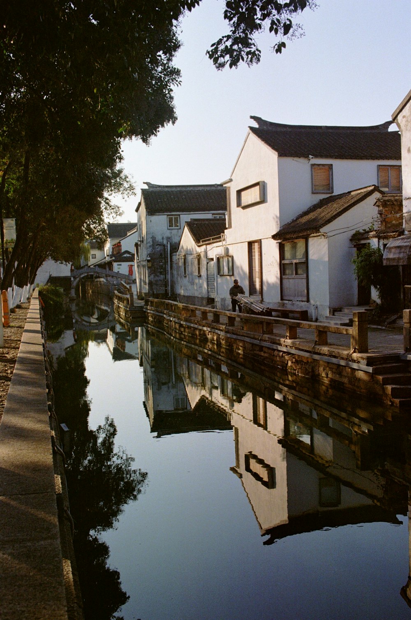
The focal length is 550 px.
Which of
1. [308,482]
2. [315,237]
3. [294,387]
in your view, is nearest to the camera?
[308,482]

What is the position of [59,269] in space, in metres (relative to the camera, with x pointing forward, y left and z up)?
(70.56, 18.77, 5.15)

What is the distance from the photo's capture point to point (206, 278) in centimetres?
2845

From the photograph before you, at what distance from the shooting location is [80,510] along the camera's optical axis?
261 inches

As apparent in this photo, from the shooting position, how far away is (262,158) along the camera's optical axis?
20609 mm

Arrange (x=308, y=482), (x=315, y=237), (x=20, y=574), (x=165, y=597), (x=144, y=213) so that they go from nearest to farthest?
(x=20, y=574), (x=165, y=597), (x=308, y=482), (x=315, y=237), (x=144, y=213)

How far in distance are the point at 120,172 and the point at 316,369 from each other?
84.4 feet

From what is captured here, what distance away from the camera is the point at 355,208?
662 inches

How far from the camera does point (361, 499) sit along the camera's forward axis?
673cm

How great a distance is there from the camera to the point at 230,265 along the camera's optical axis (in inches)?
961

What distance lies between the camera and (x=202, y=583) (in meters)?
4.95

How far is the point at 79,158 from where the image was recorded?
10.4m

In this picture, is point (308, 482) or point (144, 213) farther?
point (144, 213)

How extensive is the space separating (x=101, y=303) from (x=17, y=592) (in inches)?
2203

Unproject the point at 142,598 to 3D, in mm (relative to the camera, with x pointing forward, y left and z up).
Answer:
(4766, 544, -2502)

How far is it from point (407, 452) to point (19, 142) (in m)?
9.66

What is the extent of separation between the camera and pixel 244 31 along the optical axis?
7148 mm

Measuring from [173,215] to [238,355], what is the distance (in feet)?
77.9

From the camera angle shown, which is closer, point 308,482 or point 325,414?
point 308,482

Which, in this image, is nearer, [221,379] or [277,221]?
[221,379]

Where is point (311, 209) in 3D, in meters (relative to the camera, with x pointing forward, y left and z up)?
(19.48, -3.75, 3.57)

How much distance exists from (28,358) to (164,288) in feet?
93.6

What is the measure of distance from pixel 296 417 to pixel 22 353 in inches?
218
